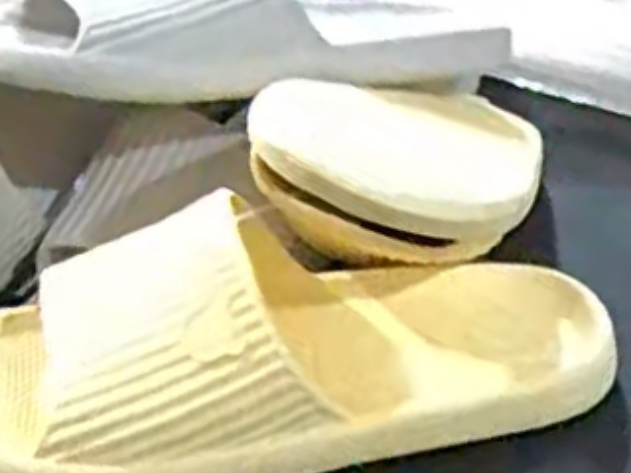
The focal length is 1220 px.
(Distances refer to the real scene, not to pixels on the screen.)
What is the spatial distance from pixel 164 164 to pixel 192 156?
14 mm

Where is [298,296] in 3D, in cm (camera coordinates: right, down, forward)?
(-0.7, 2.4, 49.4)

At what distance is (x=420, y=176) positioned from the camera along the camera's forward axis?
46.2cm

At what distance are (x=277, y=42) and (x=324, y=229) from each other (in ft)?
0.41

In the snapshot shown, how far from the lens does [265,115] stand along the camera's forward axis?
1.461ft

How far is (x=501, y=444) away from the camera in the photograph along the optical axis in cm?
45.8

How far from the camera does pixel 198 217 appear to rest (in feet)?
1.54

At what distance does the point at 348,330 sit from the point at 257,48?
14.8cm

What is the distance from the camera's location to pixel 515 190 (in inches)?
19.60

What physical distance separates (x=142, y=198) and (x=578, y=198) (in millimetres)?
221

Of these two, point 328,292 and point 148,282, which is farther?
point 328,292

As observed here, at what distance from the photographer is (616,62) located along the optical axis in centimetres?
71.4

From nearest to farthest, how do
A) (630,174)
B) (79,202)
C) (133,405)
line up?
(133,405) → (79,202) → (630,174)

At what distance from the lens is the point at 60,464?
432mm

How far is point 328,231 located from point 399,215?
0.151 feet

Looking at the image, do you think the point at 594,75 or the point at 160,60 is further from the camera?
the point at 594,75

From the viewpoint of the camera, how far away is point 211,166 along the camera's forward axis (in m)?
0.58

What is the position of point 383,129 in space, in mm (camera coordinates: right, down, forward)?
(27, -43, 488)

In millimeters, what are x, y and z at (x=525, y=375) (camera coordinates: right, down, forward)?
(81, 54, 466)

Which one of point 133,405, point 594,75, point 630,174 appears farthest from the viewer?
point 594,75

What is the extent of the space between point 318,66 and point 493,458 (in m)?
0.21

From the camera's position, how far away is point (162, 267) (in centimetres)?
45.5
